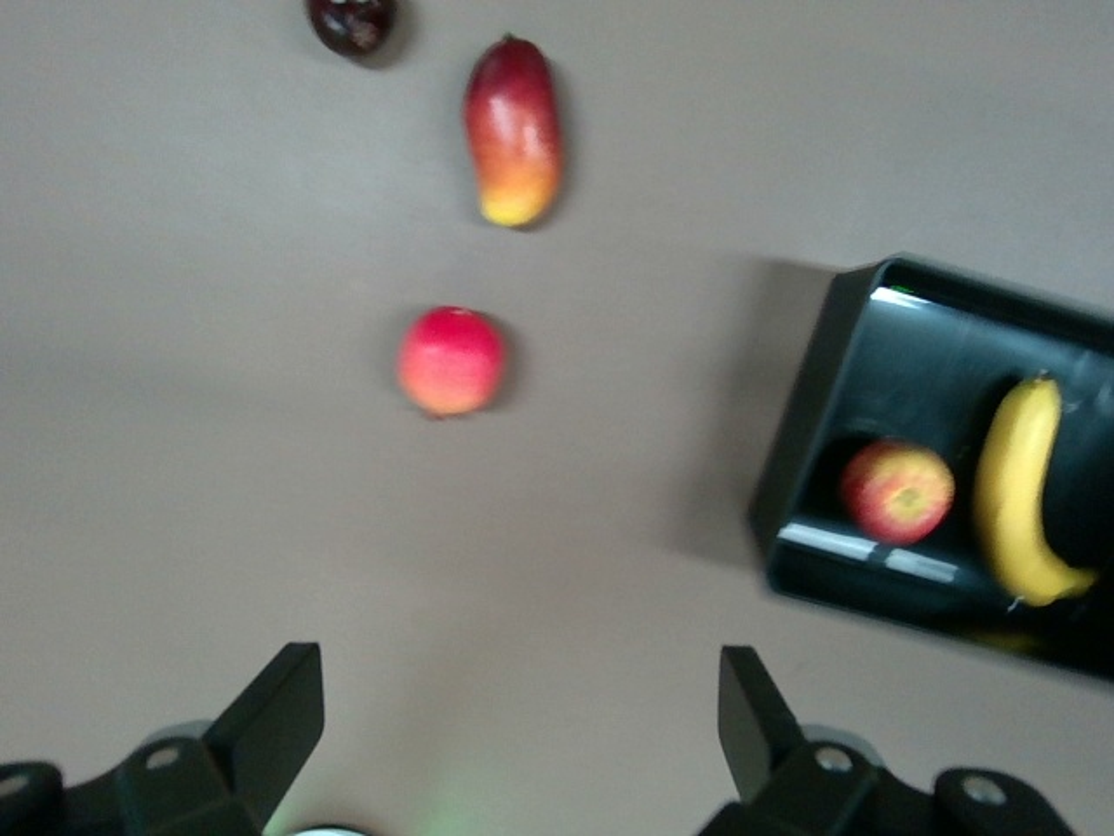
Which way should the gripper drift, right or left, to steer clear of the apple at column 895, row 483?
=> Left
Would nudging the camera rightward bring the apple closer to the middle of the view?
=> Yes
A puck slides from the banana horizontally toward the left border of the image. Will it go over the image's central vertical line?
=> Yes
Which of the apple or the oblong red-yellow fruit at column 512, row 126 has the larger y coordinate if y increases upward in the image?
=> The oblong red-yellow fruit
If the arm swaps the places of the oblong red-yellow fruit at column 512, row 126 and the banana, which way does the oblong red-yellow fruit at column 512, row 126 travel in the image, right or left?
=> Right
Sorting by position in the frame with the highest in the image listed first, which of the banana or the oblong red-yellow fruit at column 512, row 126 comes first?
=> The oblong red-yellow fruit
